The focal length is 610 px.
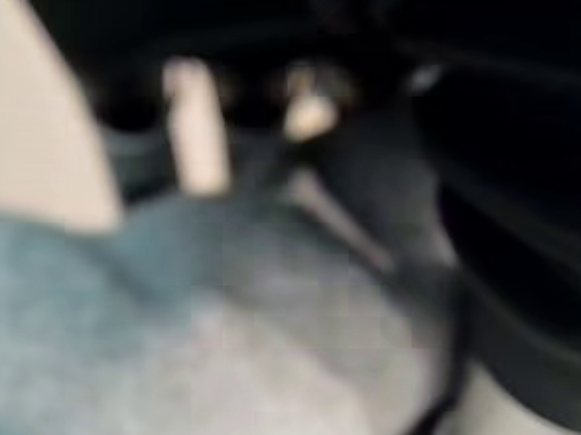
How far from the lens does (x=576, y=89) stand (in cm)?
5.8

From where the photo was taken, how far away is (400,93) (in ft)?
0.333

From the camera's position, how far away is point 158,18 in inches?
3.53

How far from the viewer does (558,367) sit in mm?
62

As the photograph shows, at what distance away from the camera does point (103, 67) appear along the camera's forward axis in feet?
0.332

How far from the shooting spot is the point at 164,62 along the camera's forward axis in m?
0.100

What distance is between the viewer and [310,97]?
109 mm
